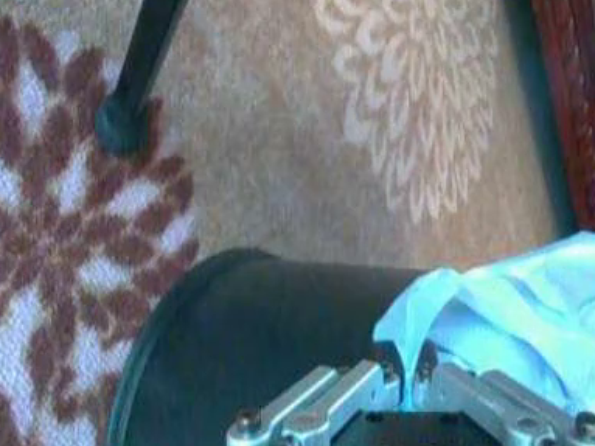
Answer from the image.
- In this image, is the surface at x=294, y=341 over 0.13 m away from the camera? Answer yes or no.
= Yes
